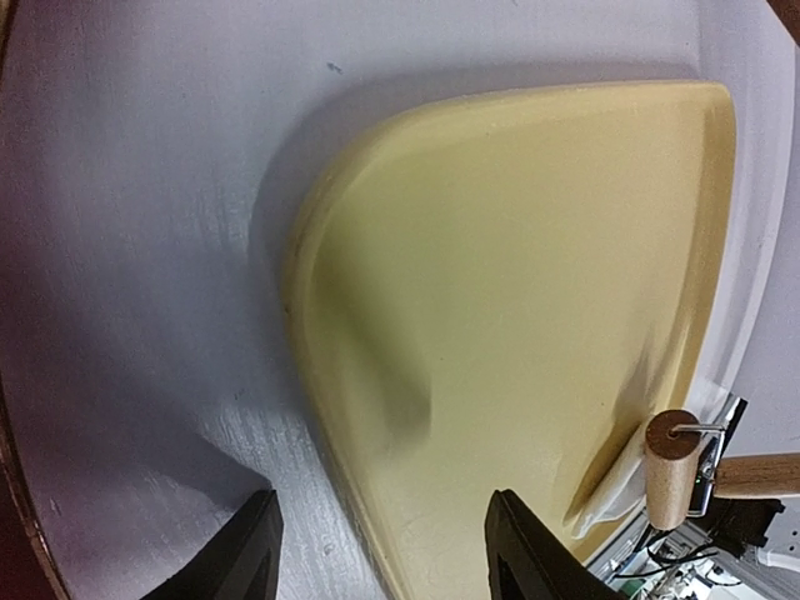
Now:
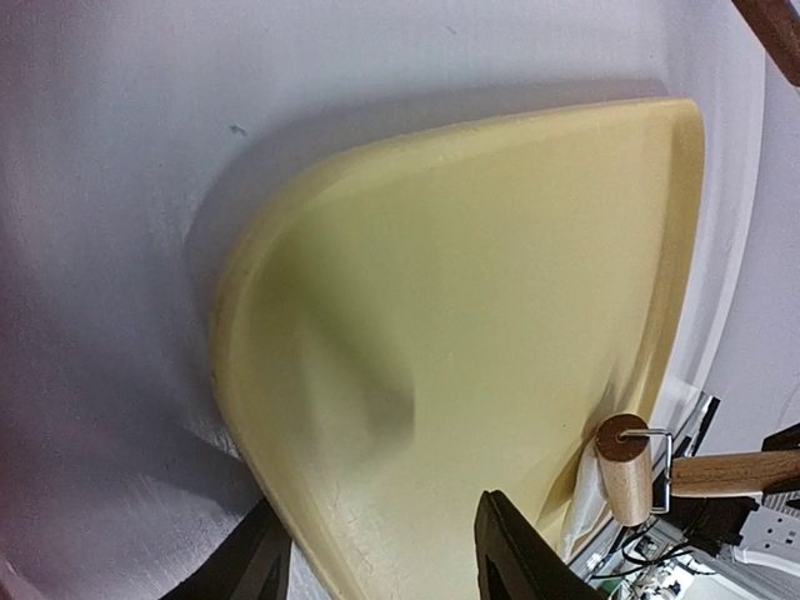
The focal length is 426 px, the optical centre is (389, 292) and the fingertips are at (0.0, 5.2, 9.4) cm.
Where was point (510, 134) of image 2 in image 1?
[561, 103]
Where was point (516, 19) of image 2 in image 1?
out of view
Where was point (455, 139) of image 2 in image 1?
[509, 105]
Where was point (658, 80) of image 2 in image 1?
[691, 66]
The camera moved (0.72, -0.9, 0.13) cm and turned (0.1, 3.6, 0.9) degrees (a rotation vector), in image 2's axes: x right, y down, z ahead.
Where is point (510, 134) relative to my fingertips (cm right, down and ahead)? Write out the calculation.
Same point in image 1: (561, 103)
Lens distortion: too large to triangulate
Estimated depth ≈ 9.6 cm
Right of the camera ≈ 2.9 cm
Down from the camera ≈ -3.8 cm
From the fingertips = (right, down, depth) − fingertips = (2.9, -3.8, 9.6) − (0.0, 5.2, 9.4) = (2.9, -9.0, 0.2) cm
Between the fingers? no
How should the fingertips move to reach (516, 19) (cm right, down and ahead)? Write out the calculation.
Same point in image 1: out of view, so can't triangulate
Estimated depth ≈ 8.7 cm
Right of the camera ≈ 3.2 cm
Down from the camera ≈ -6.7 cm
From the fingertips = (right, down, depth) − fingertips = (3.2, -6.7, 8.7) − (0.0, 5.2, 9.4) = (3.2, -11.9, -0.7) cm
Between the fingers? no
